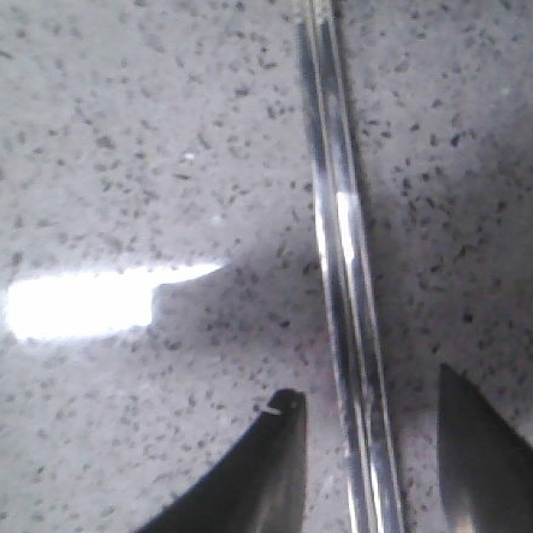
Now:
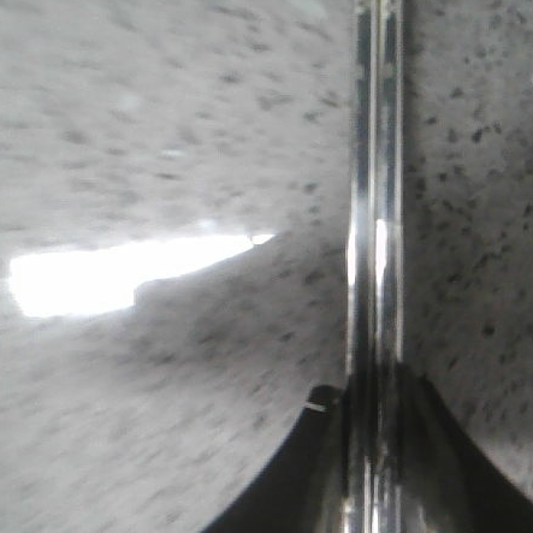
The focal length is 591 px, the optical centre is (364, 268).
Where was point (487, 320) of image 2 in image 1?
[467, 308]
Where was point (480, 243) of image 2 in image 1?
[459, 237]
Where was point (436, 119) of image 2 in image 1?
[419, 126]
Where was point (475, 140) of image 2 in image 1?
[454, 144]
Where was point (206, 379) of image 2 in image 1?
[209, 365]
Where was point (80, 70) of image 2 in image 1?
[104, 81]
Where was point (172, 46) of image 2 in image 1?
[187, 60]
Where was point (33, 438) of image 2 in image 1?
[45, 423]
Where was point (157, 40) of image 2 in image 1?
[173, 55]
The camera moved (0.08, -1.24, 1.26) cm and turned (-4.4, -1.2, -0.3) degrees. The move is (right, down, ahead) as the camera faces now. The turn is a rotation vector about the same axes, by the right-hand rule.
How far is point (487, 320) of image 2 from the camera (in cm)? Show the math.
Same point in image 1: (467, 308)
Lens distortion: small
With the camera's turn undone = (467, 308) rotated by (4.4, 1.2, 0.3) degrees = (479, 263)
Parallax in y = 263 − 320 = -57 px
Pixels from centre = 263 − 268 = -5 px
Depth = (focal length × move down − pixels from centre × move ahead) / parallax = (591 × (-1.24) − (-5) × 1.26) / (-57) = (-732.84 − (-6.3)) / (-57) = -726.54 / (-57) = 12.7 cm
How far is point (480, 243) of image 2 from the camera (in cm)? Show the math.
Same point in image 1: (459, 237)
Lens distortion: small
With the camera's turn undone = (459, 237) rotated by (4.4, 1.2, 0.3) degrees = (473, 192)
Parallax in y = 192 − 243 = -51 px
Pixels from centre = 192 − 268 = -76 px
Depth = (focal length × move down − pixels from centre × move ahead) / parallax = (591 × (-1.24) − (-76) × 1.26) / (-51) = (-732.84 − (-95.76)) / (-51) = -637.08 / (-51) = 12.5 cm
